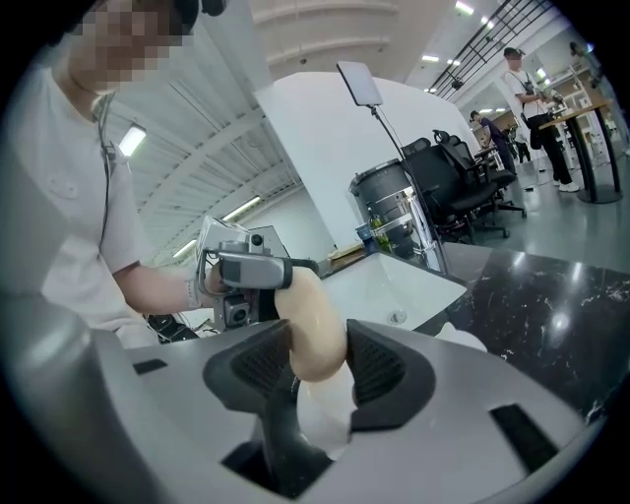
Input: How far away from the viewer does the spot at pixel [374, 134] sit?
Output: 1429mm, roughly.
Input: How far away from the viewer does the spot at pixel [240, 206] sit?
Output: 3511mm, roughly.
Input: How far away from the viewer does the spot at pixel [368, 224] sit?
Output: 772mm, roughly.
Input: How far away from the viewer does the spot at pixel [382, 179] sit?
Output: 1267mm, roughly.
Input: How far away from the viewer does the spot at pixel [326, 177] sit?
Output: 1190mm, roughly.
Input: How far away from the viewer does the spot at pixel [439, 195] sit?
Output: 1132mm, roughly.
